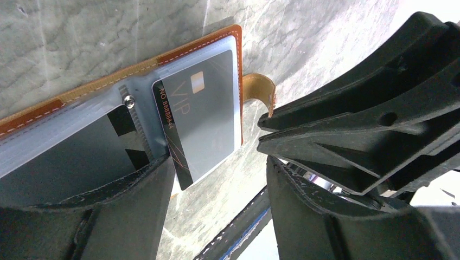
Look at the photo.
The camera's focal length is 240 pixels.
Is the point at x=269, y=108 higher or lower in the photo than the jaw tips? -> higher
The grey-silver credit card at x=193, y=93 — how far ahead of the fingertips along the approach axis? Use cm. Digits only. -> 1.6
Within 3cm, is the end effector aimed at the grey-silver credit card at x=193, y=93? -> no
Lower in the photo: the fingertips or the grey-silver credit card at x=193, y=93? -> the fingertips
